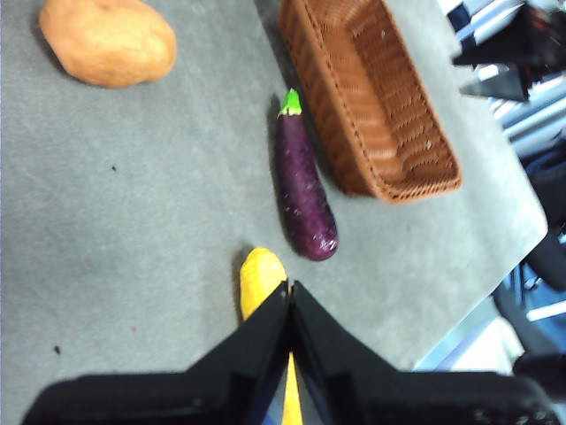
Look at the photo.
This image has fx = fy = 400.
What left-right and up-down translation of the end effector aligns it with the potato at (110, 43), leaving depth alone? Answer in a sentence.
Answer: Before approaching the potato at (110, 43), the arm must first move 11.5 centimetres left and 8.3 centimetres up.
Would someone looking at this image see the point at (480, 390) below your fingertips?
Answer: Yes.
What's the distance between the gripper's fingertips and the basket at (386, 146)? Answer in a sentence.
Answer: The distance separating the basket at (386, 146) from the fingertips is 41.6 centimetres.
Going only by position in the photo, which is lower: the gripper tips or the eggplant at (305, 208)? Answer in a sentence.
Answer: The gripper tips are lower in the photo.
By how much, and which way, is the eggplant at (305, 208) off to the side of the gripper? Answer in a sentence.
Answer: For the fingers to line up with the eggplant at (305, 208), the hand should shift 1.4 centimetres right.
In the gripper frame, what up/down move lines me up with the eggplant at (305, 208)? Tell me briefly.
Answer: Move 4.6 centimetres down.
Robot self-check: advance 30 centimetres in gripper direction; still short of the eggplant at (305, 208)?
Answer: No
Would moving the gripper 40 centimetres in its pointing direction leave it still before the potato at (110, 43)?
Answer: No
